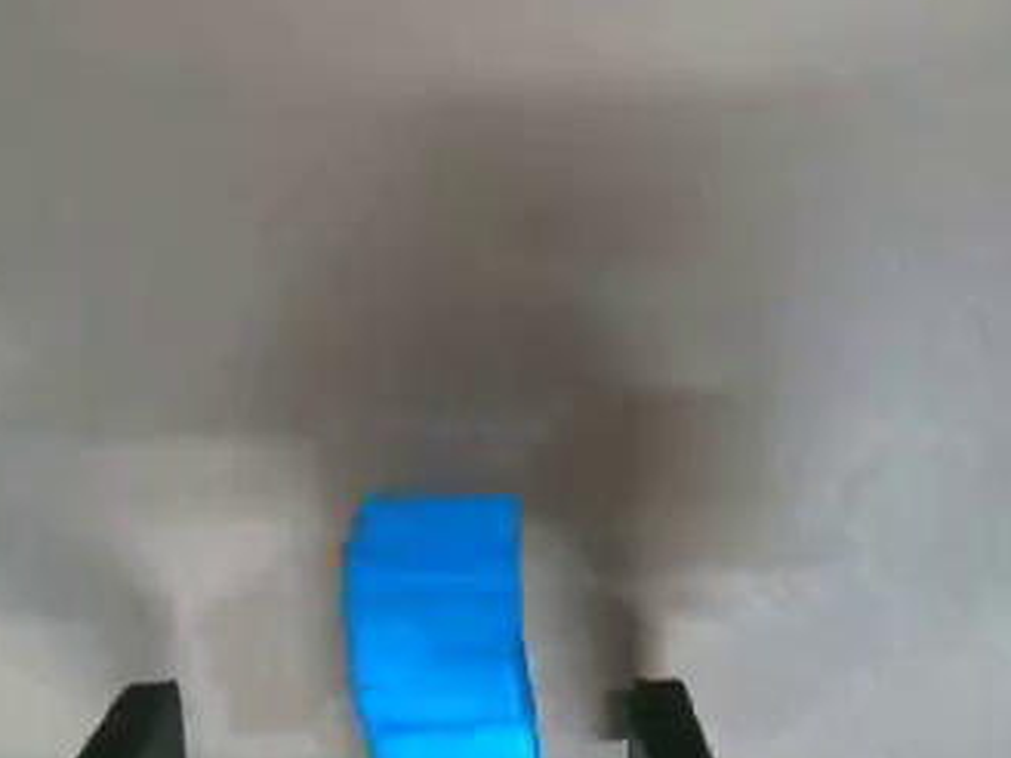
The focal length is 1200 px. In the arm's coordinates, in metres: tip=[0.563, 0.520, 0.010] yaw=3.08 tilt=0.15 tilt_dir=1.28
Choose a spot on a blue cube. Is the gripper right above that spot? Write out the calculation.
Blue cube: pixel (442, 685)
Spot straight below the gripper: (413, 718)
Offset right in the picture ≈ 0.006 m
Offset up in the picture ≈ 0.020 m
Picture right, in the arm's axes = (cos(yaw), sin(yaw)) = (cos(3.08), sin(3.08)) = (-0.998, 0.062)
Picture up, in the arm's axes = (-sin(yaw), cos(yaw)) = (-0.062, -0.998)
Move = offset right × picture right + offset up × picture up = 0.006 × (-0.998, 0.062) + 0.020 × (-0.062, -0.998) = (-0.007, -0.020) m
Goal = tip + move = (0.563, 0.520) + (-0.007, -0.020) = (0.556, 0.500) m
Length of the move = √((-0.007)² + (-0.020)²) = 0.021 m
Lined up (within 0.02 m)? 0.021 ≥ 0.02, so no
